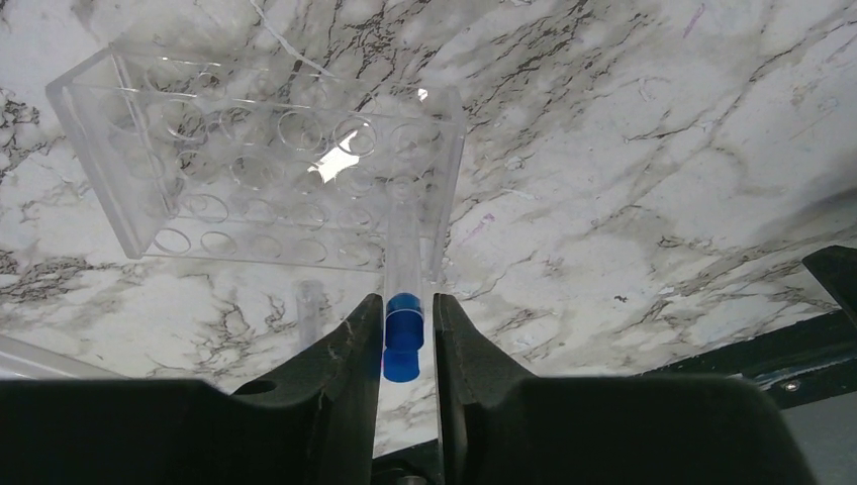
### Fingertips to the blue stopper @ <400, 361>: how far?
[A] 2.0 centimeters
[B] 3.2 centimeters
A

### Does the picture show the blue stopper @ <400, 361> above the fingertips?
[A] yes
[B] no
B

